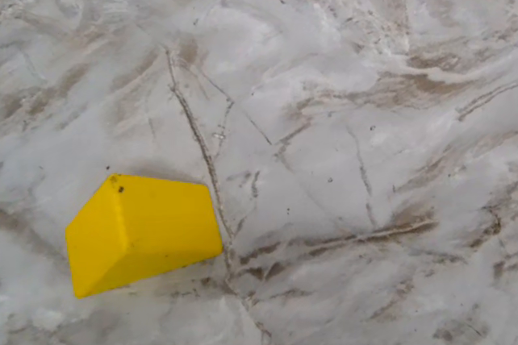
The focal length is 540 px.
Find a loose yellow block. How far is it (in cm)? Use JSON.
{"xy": [141, 233], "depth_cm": 19.0}
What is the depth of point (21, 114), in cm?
23.5
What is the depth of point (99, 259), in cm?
19.5
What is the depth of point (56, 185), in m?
0.224
